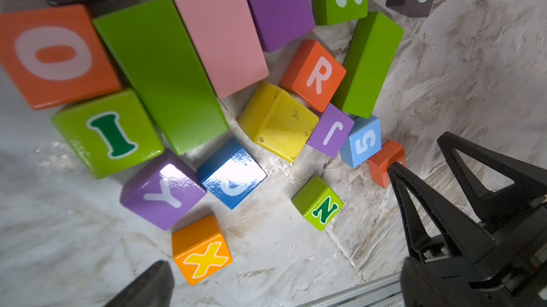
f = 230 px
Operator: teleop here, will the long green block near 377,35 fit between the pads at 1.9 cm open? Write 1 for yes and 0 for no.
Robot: 0
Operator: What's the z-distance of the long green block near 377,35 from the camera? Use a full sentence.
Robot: The camera's distance to the long green block near 377,35 comes out to 14.3 cm.
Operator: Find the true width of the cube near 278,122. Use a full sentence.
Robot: From the image, the width of the cube near 278,122 is estimated at 3.8 cm.
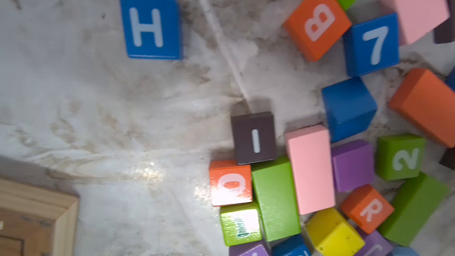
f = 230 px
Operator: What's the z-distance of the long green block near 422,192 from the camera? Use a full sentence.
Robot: The camera's distance to the long green block near 422,192 comes out to 19.0 cm.
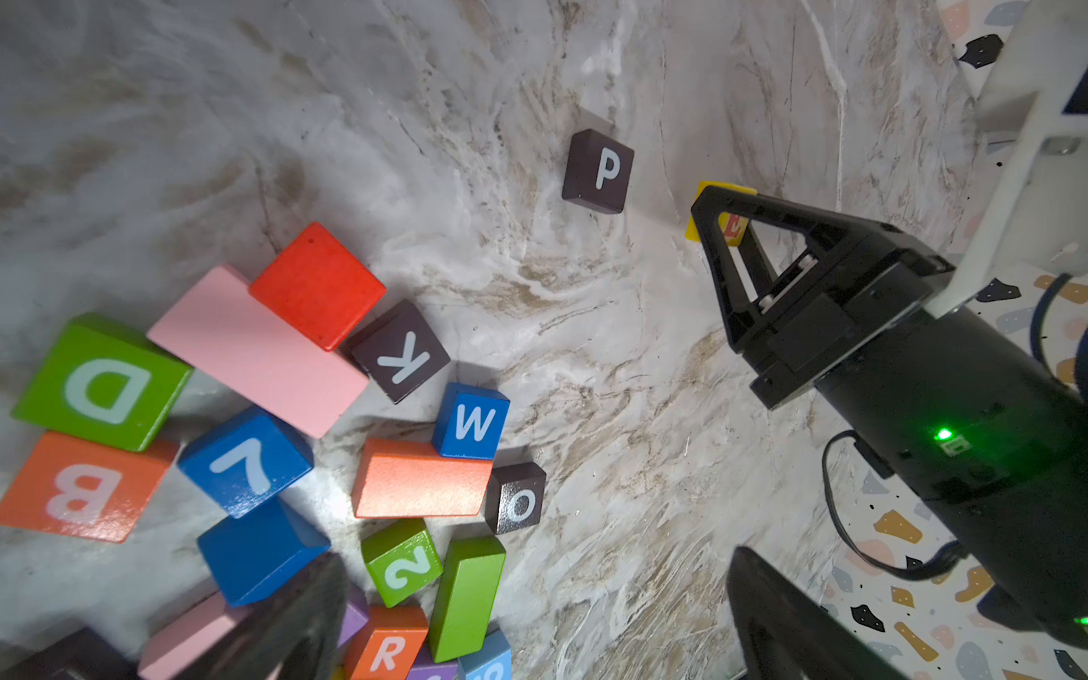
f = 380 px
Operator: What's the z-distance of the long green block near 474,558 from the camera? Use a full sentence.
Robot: The camera's distance to the long green block near 474,558 comes out to 20.2 cm.
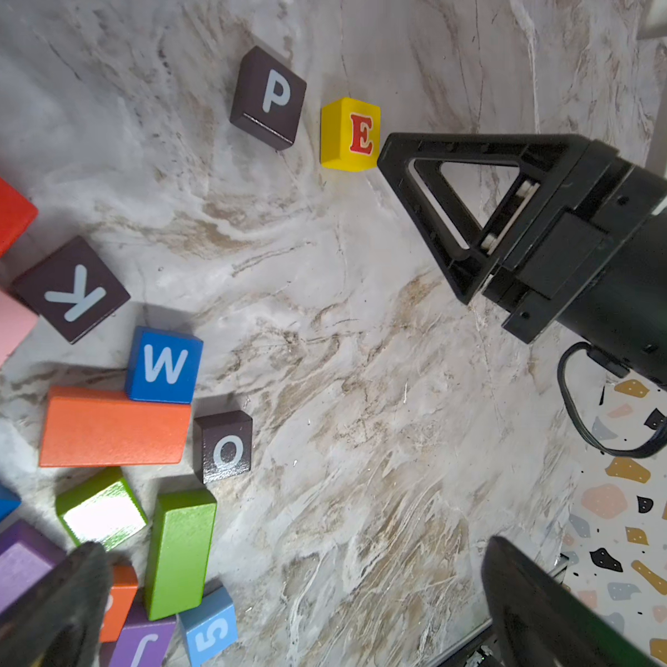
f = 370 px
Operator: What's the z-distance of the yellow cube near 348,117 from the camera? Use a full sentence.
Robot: The camera's distance to the yellow cube near 348,117 comes out to 19.8 cm.
